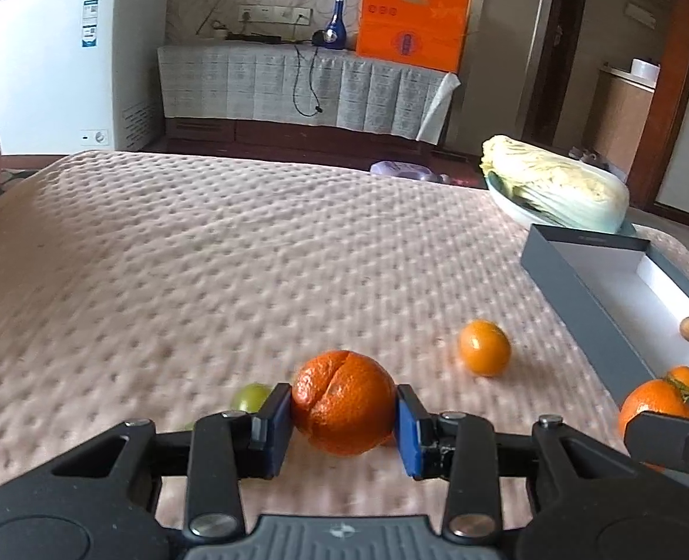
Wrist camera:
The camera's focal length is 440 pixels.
Question: The creased orange at pixel (345, 402) is how far from the camera?
Options: 0.343 meters | 0.136 meters | 0.216 meters | 0.546 meters
Answer: 0.136 meters

Question: Of the two, the point at (29, 93) and the point at (34, 405), which is closest to the camera?
Options: the point at (34, 405) | the point at (29, 93)
Answer: the point at (34, 405)

Question: Is the point at (645, 113) or the point at (438, 541) the nearer one?
Options: the point at (645, 113) | the point at (438, 541)
Answer: the point at (438, 541)

Question: The point at (145, 44) is how far from the camera?
Options: 2.283 meters | 1.592 meters | 1.111 meters
Answer: 1.592 meters

Question: What's the depth to the point at (226, 171)?
Options: 0.936 meters | 0.503 meters
Answer: 0.503 meters

Question: For this image, determine the depth of the point at (582, 203).
Options: 0.229 meters | 0.442 meters | 0.854 meters | 1.650 meters
Answer: 0.442 meters

